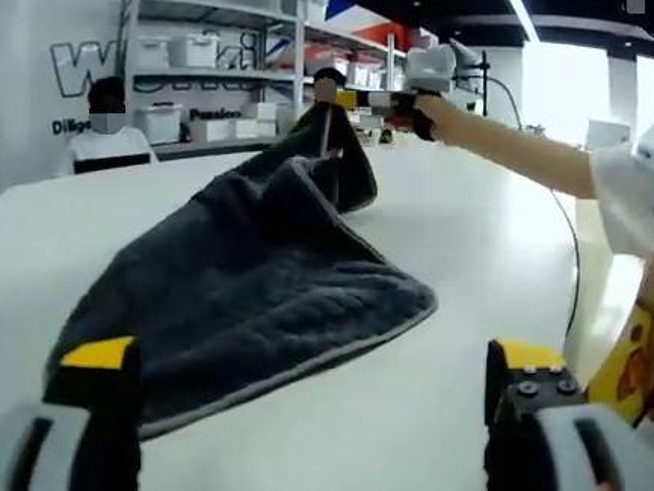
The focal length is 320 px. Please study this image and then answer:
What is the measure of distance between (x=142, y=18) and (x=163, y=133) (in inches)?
42.63

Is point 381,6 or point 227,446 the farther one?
point 381,6

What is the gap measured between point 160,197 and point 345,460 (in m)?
0.611

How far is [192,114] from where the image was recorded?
7.661 feet

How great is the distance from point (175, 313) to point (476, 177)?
3.141ft

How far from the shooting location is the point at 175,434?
145 mm

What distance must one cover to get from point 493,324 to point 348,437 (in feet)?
0.556

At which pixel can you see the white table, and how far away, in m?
(487,230), 0.479 m

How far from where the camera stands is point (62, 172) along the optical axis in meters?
1.209

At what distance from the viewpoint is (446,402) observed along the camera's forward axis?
178 millimetres

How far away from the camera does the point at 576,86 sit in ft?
12.735

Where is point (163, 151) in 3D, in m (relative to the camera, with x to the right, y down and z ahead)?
(-1.132, -0.613, 1.925)

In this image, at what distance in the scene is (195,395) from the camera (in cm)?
16.7

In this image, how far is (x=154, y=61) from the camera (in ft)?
5.583

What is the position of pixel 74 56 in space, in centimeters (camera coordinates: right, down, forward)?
(-196.2, -134.3, 152.6)

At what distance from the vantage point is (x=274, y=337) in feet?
0.688

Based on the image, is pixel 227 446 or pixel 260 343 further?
pixel 260 343

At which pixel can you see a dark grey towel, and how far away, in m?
[245,290], 0.268 m

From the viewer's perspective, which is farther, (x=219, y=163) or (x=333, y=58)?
(x=333, y=58)
